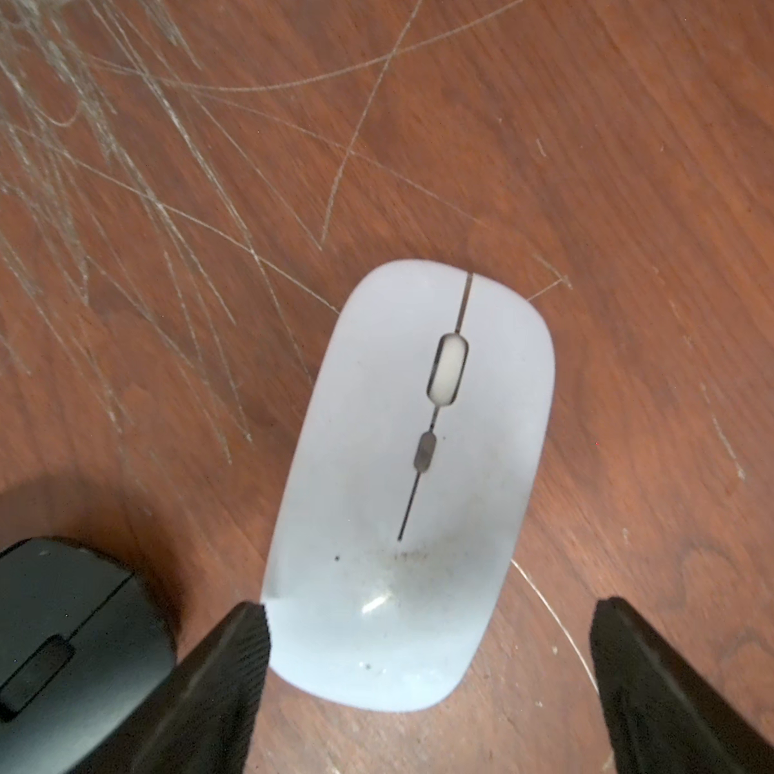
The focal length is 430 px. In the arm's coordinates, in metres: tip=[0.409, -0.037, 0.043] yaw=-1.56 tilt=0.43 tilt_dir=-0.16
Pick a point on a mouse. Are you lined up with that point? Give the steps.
Mouse: pixel (426, 420)
Where the gripper would land: (432, 604)
Error right in the picture ≈ -0.002 m
Error up in the picture ≈ 0.041 m
Picture right, in the arm's axes = (cos(yaw), sin(yaw)) = (cos(-1.56), sin(-1.56)) = (0.011, -1.000)
Picture up, in the arm's axes = (-sin(yaw), cos(yaw)) = (1.000, 0.011)
Move = error right * picture right + error up * picture up = -0.002 * (0.011, -1.000) + 0.041 * (1.000, 0.011) = (0.041, 0.002) m
New position = tip + move = (0.409, -0.037) + (0.041, 0.002) = (0.450, -0.035) m
Distance to move = sqrt(0.041^2 + 0.002^2) = 0.041 m
Lined up (within 0.02 m)? 0.041 >= 0.02, so no
